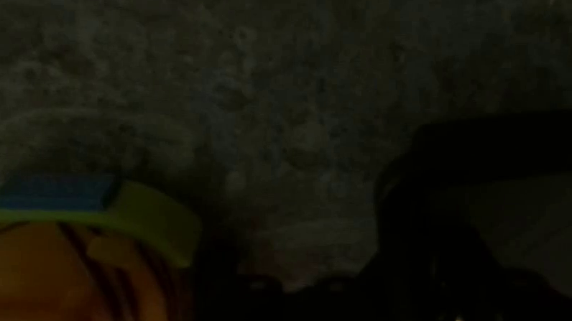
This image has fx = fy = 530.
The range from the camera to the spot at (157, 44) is 5.9in.
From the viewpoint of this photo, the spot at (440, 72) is 5.7in away.
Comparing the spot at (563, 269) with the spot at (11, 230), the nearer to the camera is the spot at (11, 230).
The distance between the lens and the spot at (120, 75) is 6.2in.
